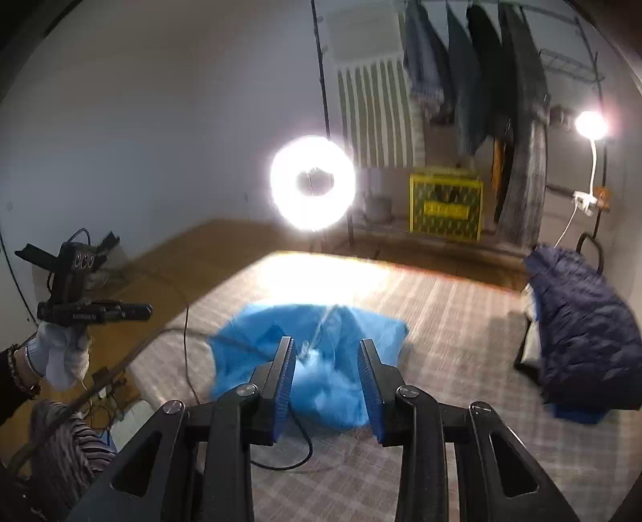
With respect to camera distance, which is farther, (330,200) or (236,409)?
(330,200)

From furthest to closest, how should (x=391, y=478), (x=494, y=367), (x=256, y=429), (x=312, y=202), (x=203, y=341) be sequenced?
(x=312, y=202)
(x=203, y=341)
(x=494, y=367)
(x=391, y=478)
(x=256, y=429)

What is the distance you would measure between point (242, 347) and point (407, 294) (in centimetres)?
35.3

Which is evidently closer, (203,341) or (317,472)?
(317,472)

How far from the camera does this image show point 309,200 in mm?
814

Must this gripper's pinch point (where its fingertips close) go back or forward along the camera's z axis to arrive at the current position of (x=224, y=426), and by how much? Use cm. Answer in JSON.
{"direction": "back", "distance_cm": 6.6}

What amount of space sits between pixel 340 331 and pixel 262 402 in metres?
0.357

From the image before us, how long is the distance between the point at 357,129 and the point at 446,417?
1.248m

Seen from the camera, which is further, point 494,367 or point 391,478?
point 494,367

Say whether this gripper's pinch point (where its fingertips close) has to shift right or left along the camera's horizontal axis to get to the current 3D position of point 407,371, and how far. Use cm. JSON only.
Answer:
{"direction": "right", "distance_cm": 14.1}

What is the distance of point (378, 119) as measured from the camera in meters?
0.977

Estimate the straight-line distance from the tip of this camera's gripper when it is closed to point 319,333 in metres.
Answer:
0.310

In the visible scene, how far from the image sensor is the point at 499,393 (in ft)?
0.909

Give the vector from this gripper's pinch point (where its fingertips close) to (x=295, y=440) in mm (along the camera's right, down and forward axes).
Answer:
(-39, 205, 173)

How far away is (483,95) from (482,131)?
0.454 feet

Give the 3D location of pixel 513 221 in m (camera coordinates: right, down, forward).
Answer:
(0.703, -0.195, 0.696)

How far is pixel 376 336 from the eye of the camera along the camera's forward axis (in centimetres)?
40.5

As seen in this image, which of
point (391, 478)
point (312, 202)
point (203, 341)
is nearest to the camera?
point (391, 478)

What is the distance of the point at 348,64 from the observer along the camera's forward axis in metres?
0.869

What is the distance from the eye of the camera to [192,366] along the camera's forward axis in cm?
44.3

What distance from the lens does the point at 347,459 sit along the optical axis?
267 mm

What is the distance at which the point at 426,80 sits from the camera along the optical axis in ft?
1.934

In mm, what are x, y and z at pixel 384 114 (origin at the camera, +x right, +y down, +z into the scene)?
(290, -733, 945)

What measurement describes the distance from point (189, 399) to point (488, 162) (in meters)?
1.324

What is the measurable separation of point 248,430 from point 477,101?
3.195 feet

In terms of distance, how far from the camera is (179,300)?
1.339 metres

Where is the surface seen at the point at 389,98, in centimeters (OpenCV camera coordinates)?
(30.6, -78.9, 88.5)
